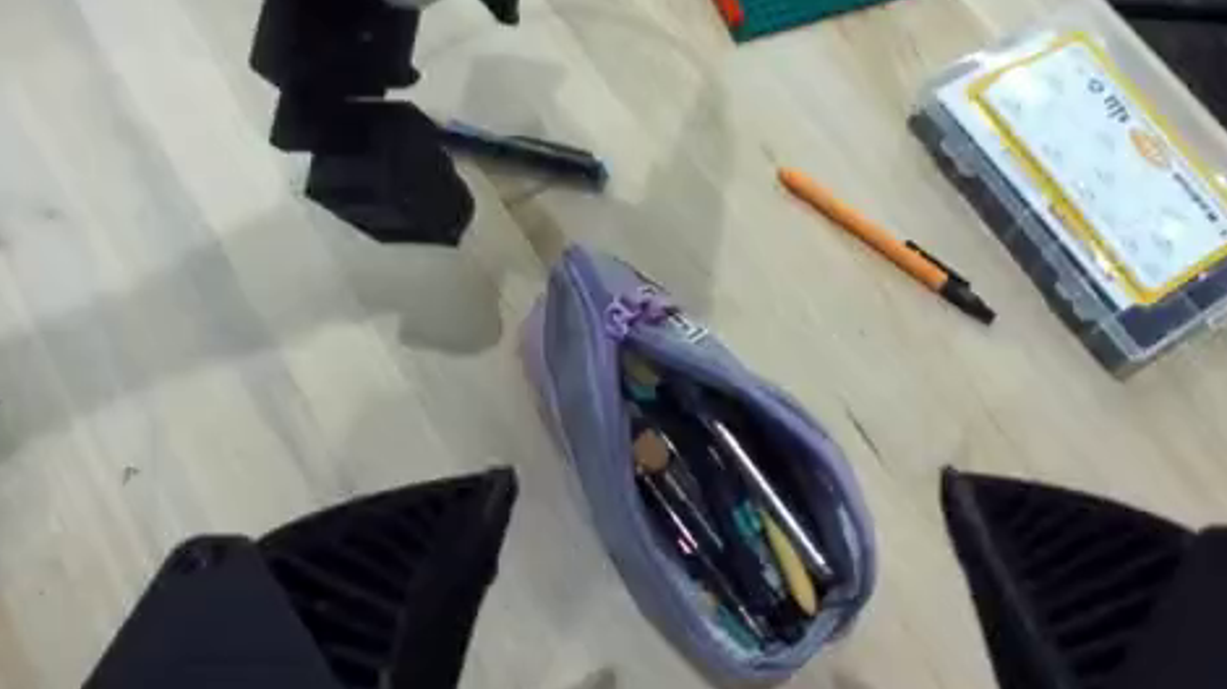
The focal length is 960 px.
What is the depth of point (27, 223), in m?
0.489
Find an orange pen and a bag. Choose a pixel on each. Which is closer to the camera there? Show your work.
Orange pen: pixel (901, 251), depth ≈ 52.7 cm
Bag: pixel (606, 324), depth ≈ 40.2 cm
Compare the depths: 40.2 < 52.7
Answer: bag
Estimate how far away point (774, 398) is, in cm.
40.4
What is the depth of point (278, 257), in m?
0.497
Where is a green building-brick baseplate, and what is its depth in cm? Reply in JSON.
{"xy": [815, 1], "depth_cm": 58.8}
